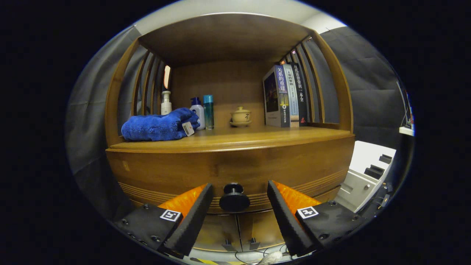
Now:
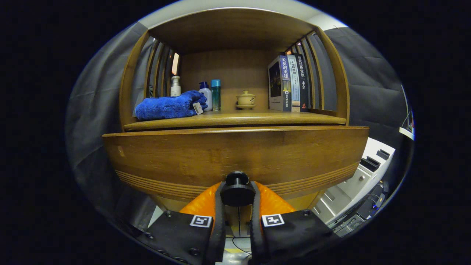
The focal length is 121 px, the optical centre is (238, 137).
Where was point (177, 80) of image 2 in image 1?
[167, 96]
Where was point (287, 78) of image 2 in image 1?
[284, 90]
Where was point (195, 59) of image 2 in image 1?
[187, 72]
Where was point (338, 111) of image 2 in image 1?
[341, 123]
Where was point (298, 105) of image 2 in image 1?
[296, 120]
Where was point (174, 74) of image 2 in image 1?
[166, 88]
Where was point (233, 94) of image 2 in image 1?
[227, 110]
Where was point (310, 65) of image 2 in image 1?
[307, 74]
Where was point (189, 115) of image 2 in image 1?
[178, 138]
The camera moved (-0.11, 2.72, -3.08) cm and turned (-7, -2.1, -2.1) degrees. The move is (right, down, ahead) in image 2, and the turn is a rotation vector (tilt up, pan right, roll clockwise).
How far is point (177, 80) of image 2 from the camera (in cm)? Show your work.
Match in image 1: (167, 96)
Lens distortion: too large to triangulate
Estimated depth ≈ 42.1 cm
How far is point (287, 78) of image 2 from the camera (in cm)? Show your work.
Match in image 1: (284, 90)
Lens distortion: too large to triangulate
Estimated depth ≈ 35.2 cm
